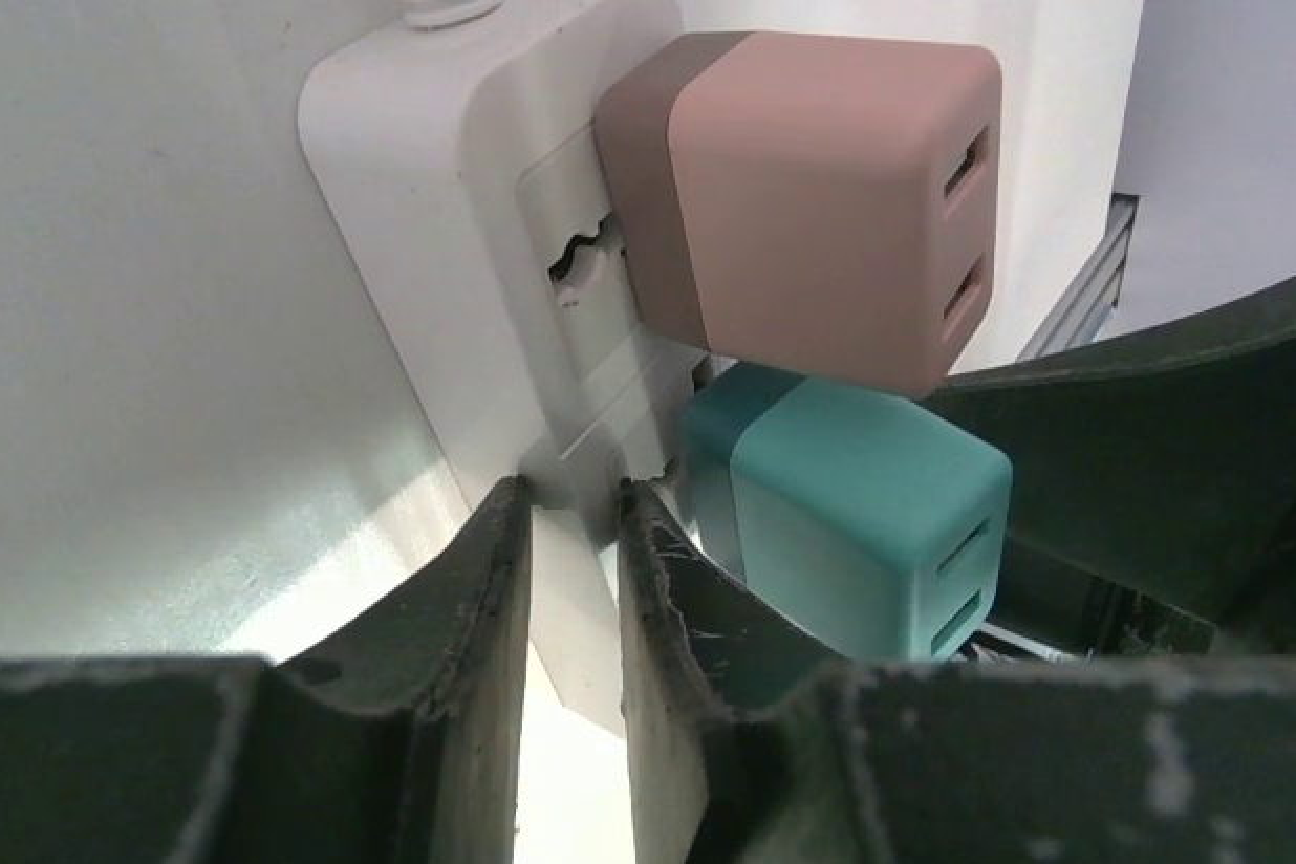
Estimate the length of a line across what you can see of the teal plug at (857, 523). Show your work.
True span ≈ 4.7 cm
Opposite edges: (693, 484), (999, 557)
Apparent span = √((999 - 693)² + (557 - 484)²) = 315 px
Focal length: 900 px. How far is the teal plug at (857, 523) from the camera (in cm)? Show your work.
Depth = focal length · true span / apparent span = 900 · 4.7 / 315 = 13.4 cm
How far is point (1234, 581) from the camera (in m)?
0.157
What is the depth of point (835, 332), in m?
0.114
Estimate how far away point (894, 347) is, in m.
0.110
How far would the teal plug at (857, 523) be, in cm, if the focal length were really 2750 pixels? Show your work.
Depth = focal length · true span / apparent span = 2750 · 4.7 / 315 = 41.0 cm
